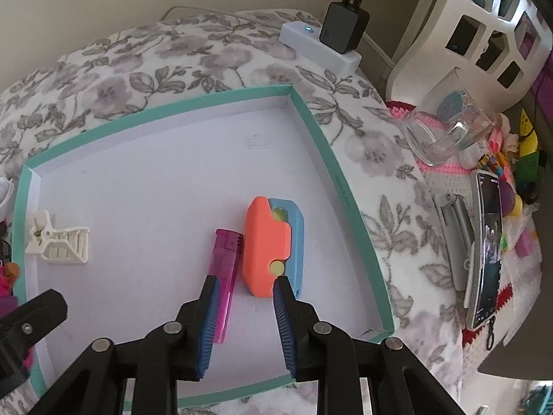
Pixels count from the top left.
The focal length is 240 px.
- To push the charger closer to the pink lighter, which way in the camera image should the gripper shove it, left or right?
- Left.
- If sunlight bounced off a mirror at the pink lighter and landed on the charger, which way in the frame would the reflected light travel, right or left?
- Right.
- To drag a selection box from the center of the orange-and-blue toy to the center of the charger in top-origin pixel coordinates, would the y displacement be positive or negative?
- Negative.
